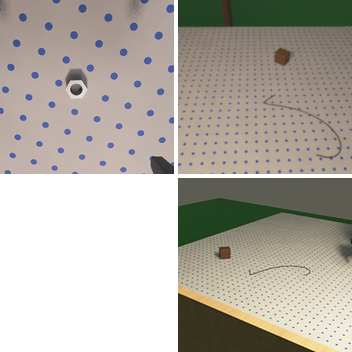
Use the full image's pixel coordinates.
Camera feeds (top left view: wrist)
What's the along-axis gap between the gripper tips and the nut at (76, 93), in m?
The nut at (76, 93) is 0.086 m ahead.
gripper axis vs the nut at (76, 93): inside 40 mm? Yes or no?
yes
